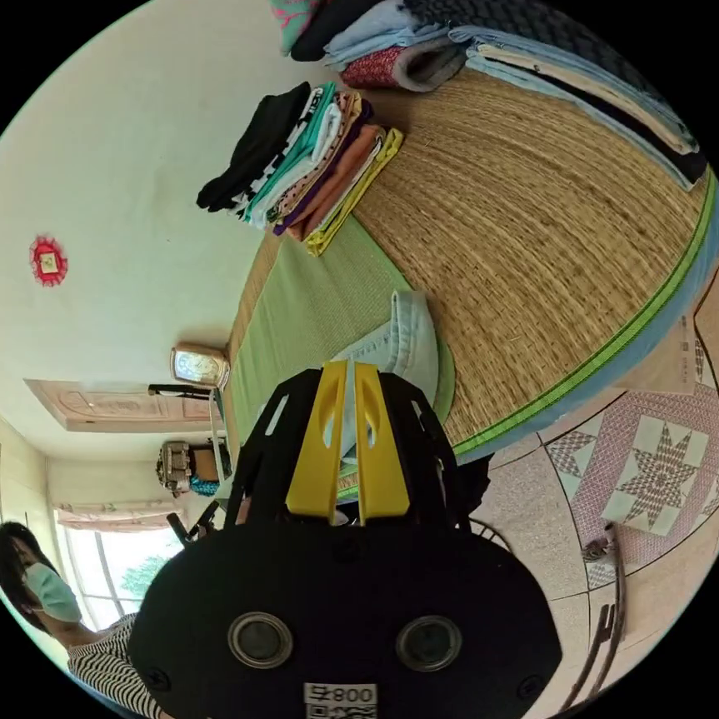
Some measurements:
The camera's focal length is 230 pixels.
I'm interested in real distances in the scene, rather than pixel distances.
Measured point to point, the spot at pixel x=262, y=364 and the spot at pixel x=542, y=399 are 81.5 cm apart.
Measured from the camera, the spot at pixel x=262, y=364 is 80.0 cm away.
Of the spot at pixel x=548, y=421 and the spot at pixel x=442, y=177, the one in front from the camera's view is the spot at pixel x=548, y=421.
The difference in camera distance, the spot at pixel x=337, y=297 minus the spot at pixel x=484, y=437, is 23.8 cm.
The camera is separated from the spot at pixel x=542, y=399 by 18.1 cm.
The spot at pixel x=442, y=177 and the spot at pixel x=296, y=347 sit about 49.1 cm from each other.
